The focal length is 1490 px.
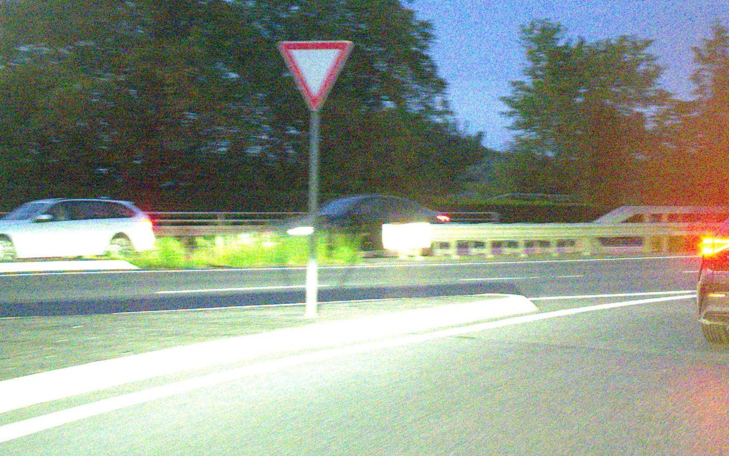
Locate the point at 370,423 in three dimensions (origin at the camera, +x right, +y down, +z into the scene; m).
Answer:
(0.04, 1.32, 10.15)

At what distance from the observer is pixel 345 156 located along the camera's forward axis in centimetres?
6966

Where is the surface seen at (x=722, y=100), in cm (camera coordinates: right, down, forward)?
(1802, -637, 7466)

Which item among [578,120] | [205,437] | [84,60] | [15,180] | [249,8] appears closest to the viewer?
[205,437]

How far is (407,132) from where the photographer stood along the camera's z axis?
5581cm

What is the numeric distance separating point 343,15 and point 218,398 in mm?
46464

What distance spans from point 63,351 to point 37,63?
1634 inches

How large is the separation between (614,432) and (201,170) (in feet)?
148

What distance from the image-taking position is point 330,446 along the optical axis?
920 cm

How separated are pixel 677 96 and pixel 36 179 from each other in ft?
115

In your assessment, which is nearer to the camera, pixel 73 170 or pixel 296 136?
pixel 73 170

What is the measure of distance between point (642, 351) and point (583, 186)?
62521mm

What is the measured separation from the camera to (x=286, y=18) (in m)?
58.5

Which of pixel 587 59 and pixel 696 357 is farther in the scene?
pixel 587 59

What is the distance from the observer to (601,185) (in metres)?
68.3

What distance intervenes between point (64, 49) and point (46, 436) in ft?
135

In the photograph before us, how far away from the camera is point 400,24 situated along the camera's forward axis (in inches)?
2216

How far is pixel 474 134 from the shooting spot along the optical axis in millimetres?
65949

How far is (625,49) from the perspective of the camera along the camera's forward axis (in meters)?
76.3

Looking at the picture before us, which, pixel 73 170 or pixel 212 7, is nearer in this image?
pixel 73 170

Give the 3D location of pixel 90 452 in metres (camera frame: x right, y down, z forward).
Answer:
(-1.62, 1.32, 8.85)

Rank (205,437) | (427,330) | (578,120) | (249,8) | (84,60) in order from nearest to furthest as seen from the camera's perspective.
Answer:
(205,437) → (427,330) → (84,60) → (249,8) → (578,120)

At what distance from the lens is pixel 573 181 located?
78.8 meters
